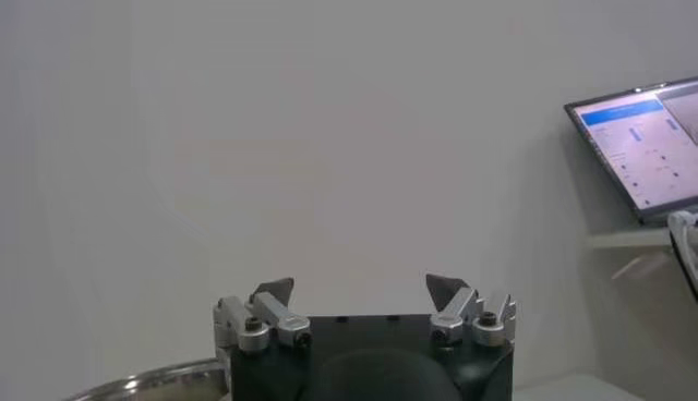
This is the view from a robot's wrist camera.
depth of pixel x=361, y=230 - 67.2 centimetres
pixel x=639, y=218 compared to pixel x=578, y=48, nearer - pixel x=639, y=218
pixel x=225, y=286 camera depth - 63.2 centimetres
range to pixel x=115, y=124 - 65.4 centimetres
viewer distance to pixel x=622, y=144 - 68.1 centimetres
